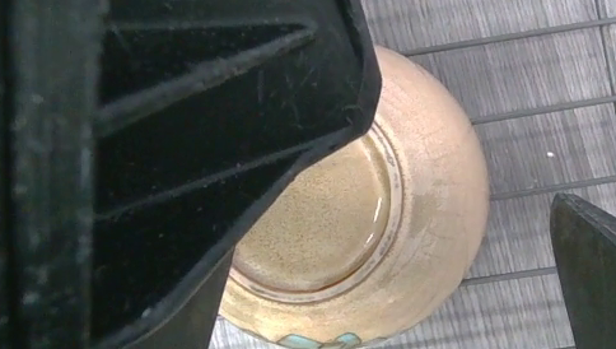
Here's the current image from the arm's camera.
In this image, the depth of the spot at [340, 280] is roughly 149 mm.
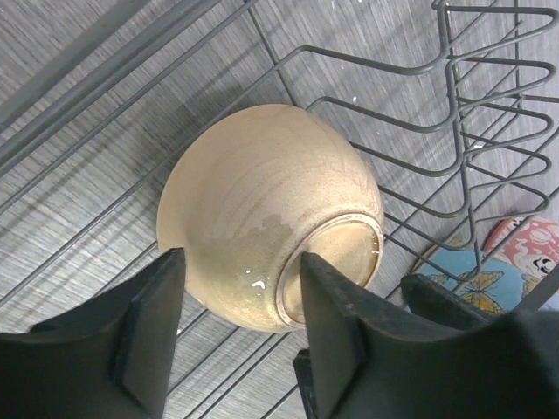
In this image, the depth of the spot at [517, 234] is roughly 411 mm.
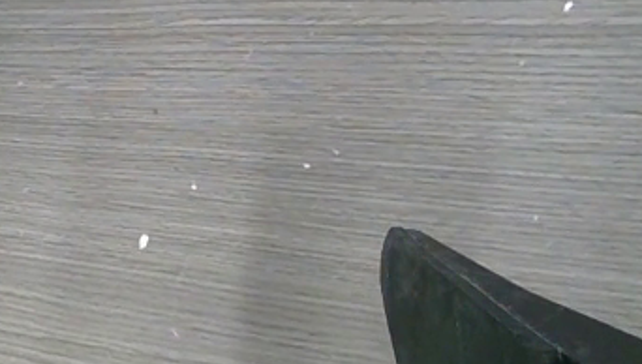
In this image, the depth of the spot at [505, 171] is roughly 286 mm.
